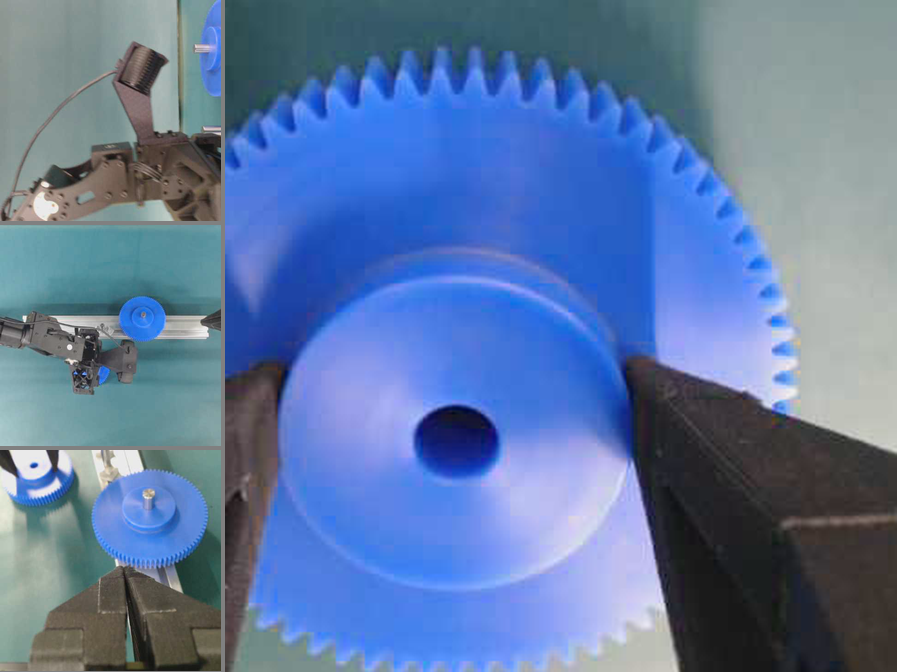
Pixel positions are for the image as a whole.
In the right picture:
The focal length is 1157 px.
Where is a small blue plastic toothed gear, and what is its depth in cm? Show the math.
Position in the image: (456, 449)
Edge pixels: (281, 97), (643, 624)
Span in the image = sqrt((643 - 281)^2 + (624 - 97)^2) = 639 px
True span ≈ 9.6 cm
Distance from the camera = focal length * true span / span in the image = 1157 * 9.6 / 639 = 17.4 cm
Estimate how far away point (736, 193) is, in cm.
18.0
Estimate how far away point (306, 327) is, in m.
0.164
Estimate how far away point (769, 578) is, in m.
0.105
